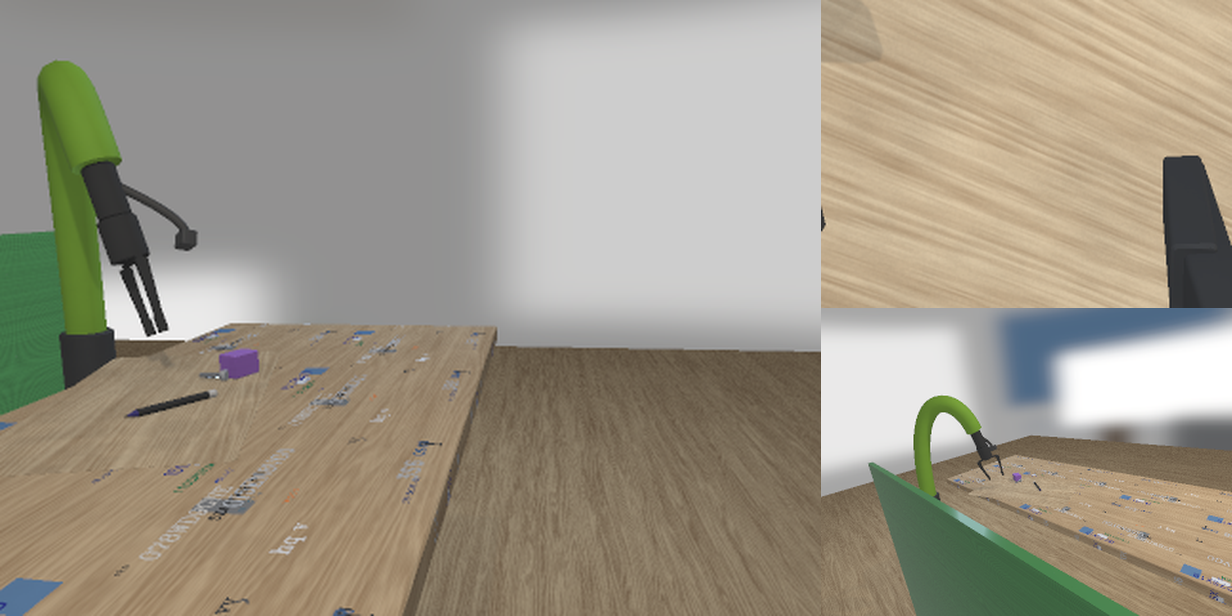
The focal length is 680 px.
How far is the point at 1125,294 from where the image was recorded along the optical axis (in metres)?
0.206

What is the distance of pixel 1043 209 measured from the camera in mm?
194

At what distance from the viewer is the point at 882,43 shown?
0.574 feet

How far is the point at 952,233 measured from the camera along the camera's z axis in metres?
0.194
